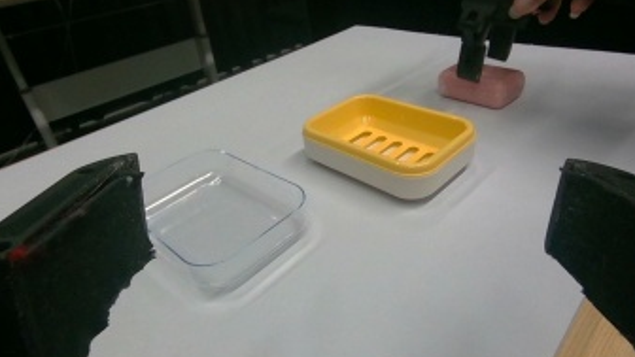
Were the pink soap bar exchanged with an item placed at the very middle of the picture, in which direction, left or right, would the pink soap bar be carried?
a. left b. right
Answer: a.
Would turning the camera right reduce the error in centring the pink soap bar?
a. yes b. no
Answer: a.
